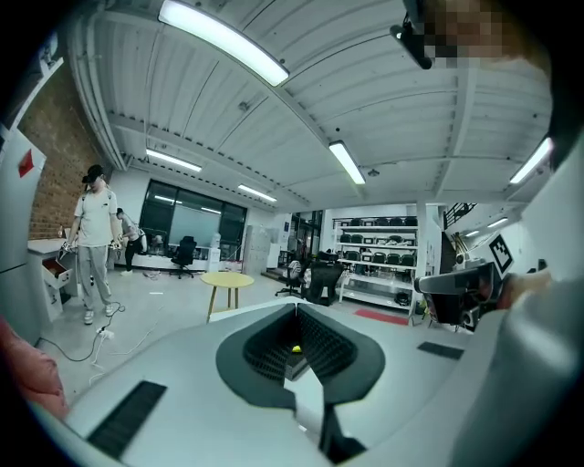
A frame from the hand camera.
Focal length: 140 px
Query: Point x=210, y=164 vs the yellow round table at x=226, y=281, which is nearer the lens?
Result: The yellow round table at x=226, y=281.
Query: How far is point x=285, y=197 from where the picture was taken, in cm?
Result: Approximately 452.6 cm.
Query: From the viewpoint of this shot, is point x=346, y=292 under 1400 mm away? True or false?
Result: False.
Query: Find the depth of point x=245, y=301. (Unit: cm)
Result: Approximately 254.6 cm.
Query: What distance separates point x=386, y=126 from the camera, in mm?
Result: Approximately 1410 mm.
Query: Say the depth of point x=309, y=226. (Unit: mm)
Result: Approximately 5749 mm.
